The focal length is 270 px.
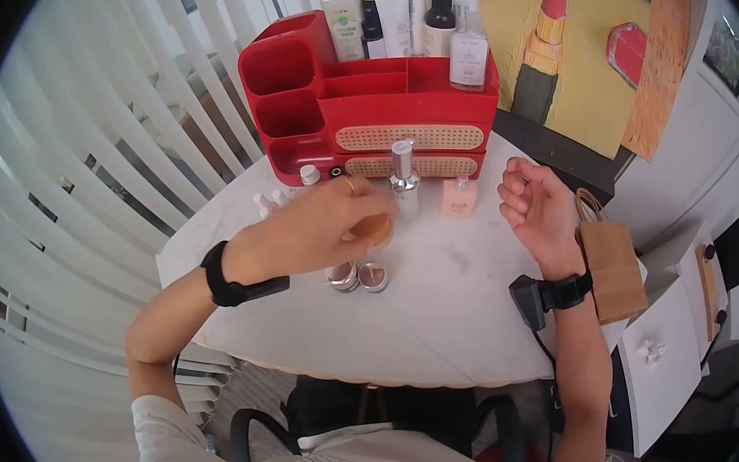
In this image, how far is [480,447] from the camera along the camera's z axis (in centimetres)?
77.3

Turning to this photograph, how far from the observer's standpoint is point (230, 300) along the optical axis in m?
0.22

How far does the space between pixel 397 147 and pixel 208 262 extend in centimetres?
22.8

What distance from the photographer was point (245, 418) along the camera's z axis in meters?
0.44

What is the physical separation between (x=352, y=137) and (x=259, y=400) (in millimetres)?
1126

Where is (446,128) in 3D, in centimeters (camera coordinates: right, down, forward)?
(9.6, -13.0, 31.6)

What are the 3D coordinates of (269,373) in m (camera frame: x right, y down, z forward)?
(-0.444, 0.615, 1.008)

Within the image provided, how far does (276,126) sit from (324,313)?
0.29 meters

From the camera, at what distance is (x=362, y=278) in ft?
1.14

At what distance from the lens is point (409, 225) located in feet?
1.32

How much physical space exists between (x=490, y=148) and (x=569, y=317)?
32.1 cm

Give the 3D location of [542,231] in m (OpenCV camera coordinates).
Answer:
(0.191, 0.000, 0.258)

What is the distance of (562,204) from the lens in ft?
0.75

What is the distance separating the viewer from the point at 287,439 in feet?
1.75

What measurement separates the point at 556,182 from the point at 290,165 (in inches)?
16.01

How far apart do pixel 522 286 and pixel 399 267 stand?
170 mm

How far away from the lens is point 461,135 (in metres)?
0.32

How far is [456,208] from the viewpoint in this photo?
36.6 centimetres
